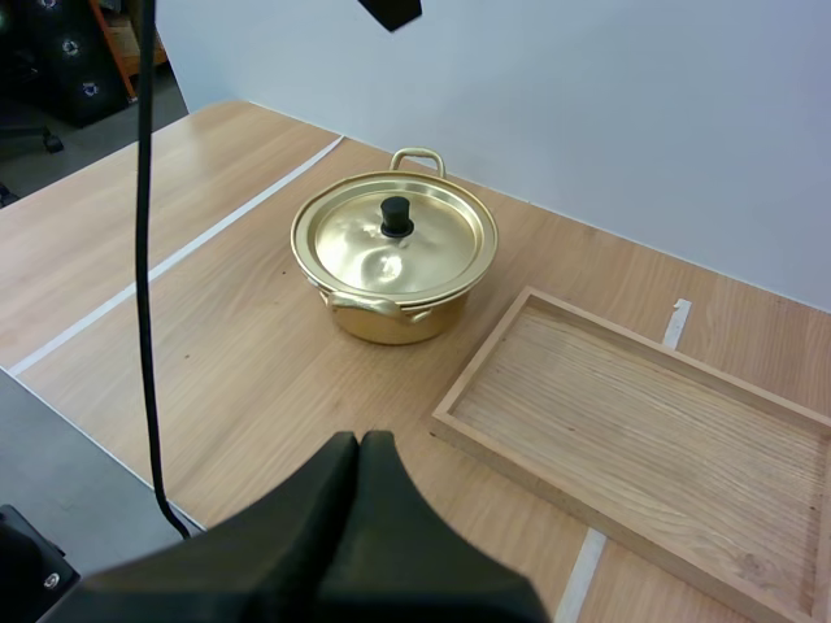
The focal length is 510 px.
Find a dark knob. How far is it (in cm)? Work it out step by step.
Location: (396, 226)
Edge pixels: (397, 196), (397, 236)
Size in pixels = 236 - 196 = 40 px
Actual size ~ 3.2 cm
Distance = focal length * actual size / size in pixels = 510 * 3.2 / 40 = 40.8 cm
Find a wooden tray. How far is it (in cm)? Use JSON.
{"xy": [696, 467], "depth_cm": 35.3}
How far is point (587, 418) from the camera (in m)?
0.378
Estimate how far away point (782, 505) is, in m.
0.336
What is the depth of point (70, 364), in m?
0.412
